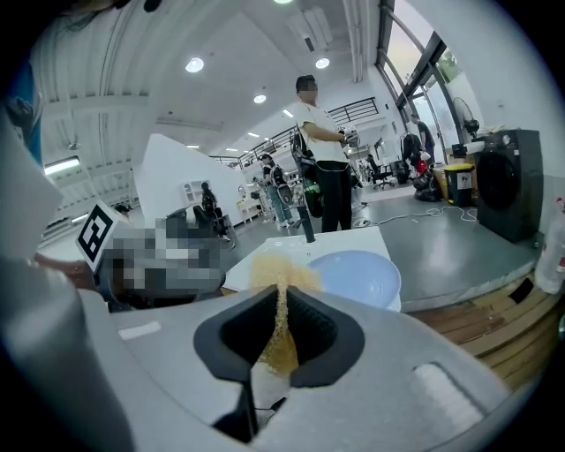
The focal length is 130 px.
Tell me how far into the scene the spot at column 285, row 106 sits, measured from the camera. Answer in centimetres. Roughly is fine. roughly 453 centimetres
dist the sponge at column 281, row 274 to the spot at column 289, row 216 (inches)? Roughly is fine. roughly 117 inches
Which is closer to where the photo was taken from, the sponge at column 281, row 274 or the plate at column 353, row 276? the sponge
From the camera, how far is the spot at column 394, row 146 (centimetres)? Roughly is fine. roughly 343 centimetres
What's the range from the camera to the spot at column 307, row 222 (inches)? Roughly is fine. roughly 23 inches
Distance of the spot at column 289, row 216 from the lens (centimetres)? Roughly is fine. roughly 307 centimetres
